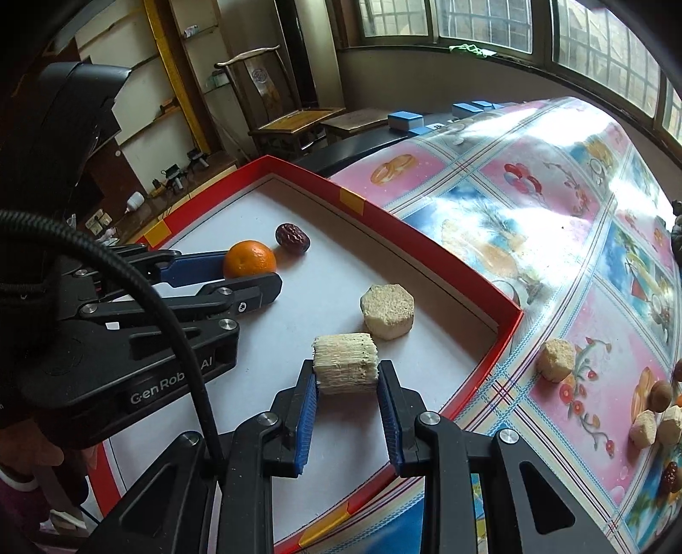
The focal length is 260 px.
Q: From this vantage point, how far off is the wrinkled red date?
A: 6.7 in.
Q: How far should the jaws open to grab the wrinkled red date?
A: 0.7 in.
